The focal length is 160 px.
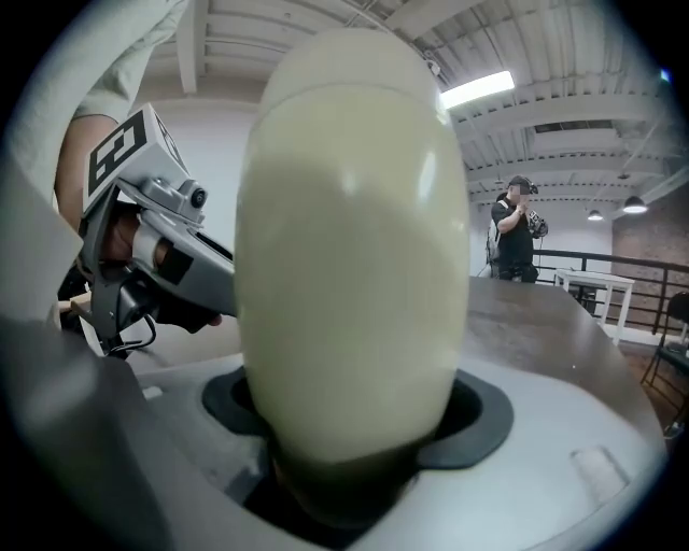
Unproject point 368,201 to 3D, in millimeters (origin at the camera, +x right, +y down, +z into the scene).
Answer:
(6, -21, 45)

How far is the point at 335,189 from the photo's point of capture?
0.147ft

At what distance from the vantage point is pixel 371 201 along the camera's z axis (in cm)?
4.5

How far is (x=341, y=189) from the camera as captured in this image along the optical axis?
4.5 centimetres

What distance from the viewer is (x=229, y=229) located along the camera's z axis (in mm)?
1294

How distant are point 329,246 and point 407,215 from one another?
0.082ft

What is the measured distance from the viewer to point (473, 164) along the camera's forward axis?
104.91 inches

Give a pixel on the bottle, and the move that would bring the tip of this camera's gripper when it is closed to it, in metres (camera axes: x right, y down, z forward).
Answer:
[350, 249], offset (0.007, -0.060, -0.062)

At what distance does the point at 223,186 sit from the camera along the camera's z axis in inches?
46.77

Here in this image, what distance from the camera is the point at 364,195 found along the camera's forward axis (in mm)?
45

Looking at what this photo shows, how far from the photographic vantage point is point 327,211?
1.76 inches

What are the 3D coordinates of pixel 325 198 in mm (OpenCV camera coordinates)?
(-7, -22, 45)

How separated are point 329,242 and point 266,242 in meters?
0.022
